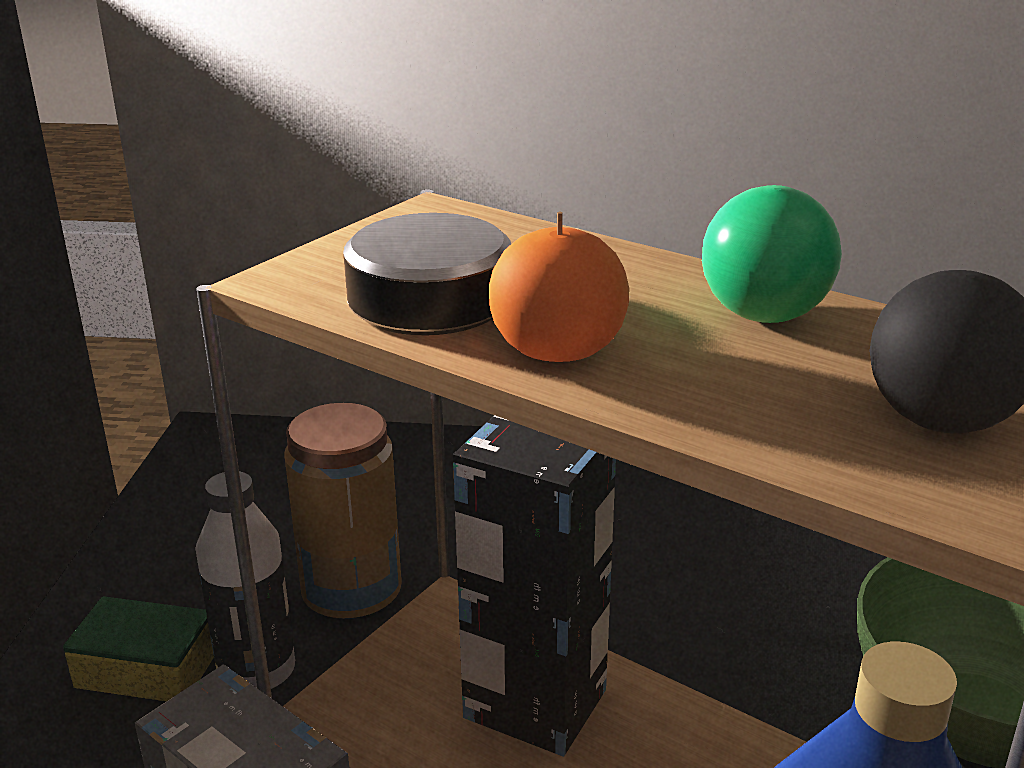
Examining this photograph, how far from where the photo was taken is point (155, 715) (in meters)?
0.690

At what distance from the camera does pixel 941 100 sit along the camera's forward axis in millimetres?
926

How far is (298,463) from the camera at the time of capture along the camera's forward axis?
0.815 meters

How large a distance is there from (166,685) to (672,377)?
1.509 feet

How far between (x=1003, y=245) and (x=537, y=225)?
496 millimetres

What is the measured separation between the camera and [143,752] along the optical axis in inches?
27.39

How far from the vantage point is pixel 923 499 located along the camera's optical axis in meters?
0.435

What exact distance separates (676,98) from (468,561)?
0.458m

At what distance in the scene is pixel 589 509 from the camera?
670mm

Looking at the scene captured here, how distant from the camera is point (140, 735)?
688 mm

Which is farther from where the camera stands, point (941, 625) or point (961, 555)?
point (941, 625)

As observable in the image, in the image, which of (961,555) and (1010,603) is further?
(1010,603)

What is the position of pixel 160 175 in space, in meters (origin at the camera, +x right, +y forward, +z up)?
(-0.317, 1.032, 0.188)

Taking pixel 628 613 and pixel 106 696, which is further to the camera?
pixel 628 613

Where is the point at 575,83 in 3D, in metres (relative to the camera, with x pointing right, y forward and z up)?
(0.053, 0.952, 0.250)

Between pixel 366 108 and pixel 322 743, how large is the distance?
0.544m

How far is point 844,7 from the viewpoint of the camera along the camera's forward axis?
90.0cm
